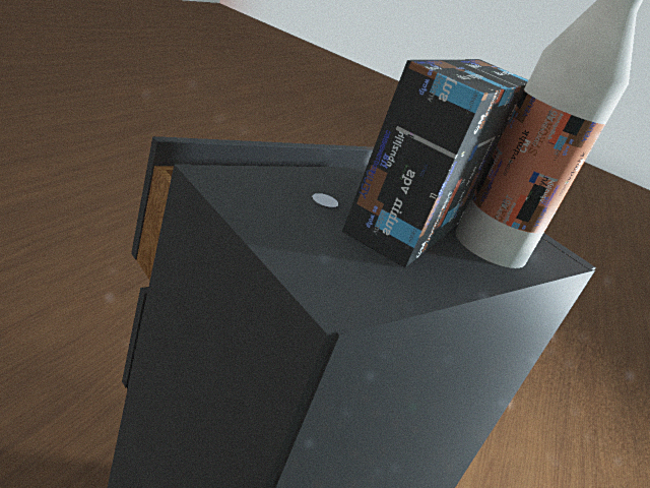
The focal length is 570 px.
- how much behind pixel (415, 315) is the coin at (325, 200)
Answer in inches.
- 4.7 inches
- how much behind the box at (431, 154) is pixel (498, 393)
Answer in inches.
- 8.4 inches
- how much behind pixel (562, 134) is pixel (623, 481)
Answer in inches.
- 35.4 inches
